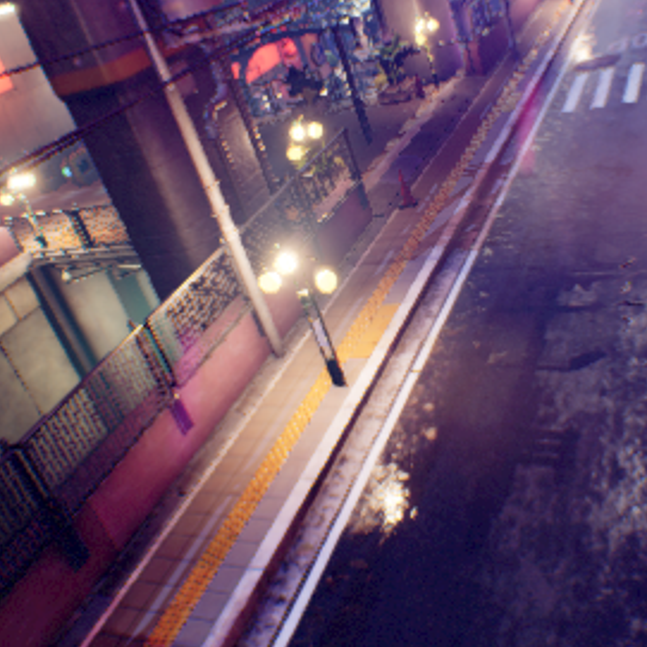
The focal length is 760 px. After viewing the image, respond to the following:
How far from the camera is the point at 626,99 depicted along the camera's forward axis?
1850cm

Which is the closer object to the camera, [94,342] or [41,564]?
[41,564]

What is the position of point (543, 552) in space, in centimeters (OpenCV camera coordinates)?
(234, 235, 820)

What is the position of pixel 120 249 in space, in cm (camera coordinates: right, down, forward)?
(-515, -204, 2006)

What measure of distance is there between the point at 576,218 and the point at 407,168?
5.38 meters

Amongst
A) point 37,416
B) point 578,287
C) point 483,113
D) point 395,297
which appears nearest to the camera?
point 578,287

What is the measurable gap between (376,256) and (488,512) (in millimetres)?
7050

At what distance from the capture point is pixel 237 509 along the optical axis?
10.1 meters

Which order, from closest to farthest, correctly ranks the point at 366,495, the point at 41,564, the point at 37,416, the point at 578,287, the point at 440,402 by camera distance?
the point at 41,564, the point at 366,495, the point at 440,402, the point at 578,287, the point at 37,416

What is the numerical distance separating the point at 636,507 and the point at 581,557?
2.83 feet

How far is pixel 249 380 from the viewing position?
41.1ft

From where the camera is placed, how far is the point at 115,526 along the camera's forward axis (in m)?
10.1

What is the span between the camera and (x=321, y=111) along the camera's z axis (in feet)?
81.4

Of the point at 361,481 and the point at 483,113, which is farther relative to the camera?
the point at 483,113

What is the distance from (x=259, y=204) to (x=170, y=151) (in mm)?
2655

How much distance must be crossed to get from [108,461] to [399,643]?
13.4 ft

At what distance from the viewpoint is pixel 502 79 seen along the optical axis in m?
22.6

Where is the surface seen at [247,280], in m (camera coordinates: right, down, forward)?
(-1.15, -0.75, 12.12)

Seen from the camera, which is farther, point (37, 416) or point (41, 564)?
point (37, 416)

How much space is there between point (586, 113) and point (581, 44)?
280 inches

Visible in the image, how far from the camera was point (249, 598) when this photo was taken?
886 centimetres

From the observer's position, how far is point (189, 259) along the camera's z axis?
45.7 feet

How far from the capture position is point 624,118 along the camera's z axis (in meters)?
17.5
